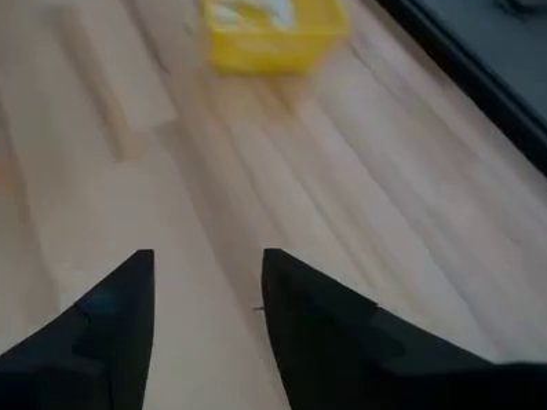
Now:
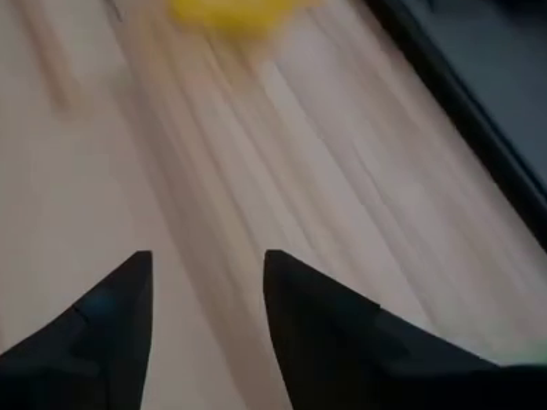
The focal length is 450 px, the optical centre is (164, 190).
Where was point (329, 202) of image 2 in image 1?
[373, 224]
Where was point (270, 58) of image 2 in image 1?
[309, 93]
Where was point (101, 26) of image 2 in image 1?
[152, 82]
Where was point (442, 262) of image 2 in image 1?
[501, 278]
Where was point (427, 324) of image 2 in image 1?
[485, 340]
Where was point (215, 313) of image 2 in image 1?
[261, 329]
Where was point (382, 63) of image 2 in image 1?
[425, 86]
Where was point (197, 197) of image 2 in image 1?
[241, 225]
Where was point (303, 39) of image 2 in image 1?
[342, 71]
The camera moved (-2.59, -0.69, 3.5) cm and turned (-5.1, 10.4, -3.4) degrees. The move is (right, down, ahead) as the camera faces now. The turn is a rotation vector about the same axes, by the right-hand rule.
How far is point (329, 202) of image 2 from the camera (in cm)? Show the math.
In image 1: (373, 224)
Lens distortion: small
Corrected for the turn = (373, 224) rotated by (5.1, -10.4, 3.4) degrees = (279, 192)
Disparity in x = 279 − 329 = -50 px
Pixels from centre = 279 − 164 = 115 px
Depth = (focal length × move right − pixels from centre × move ahead) / disparity = (450 × (-2.59) − 115 × 3.5) / (-50) = (-1165.5 − 402.5) / (-50) = -1568 / (-50) = 31.4 cm
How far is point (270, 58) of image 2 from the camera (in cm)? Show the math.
In image 1: (309, 93)
Lens distortion: small
Corrected for the turn = (309, 93) rotated by (5.1, -10.4, 3.4) degrees = (232, 61)
Disparity in x = 232 − 270 = -38 px
Pixels from centre = 232 − 164 = 68 px
Depth = (focal length × move right − pixels from centre × move ahead) / disparity = (450 × (-2.59) − 68 × 3.5) / (-38) = (-1165.5 − 238) / (-38) = -1403.5 / (-38) = 36.9 cm
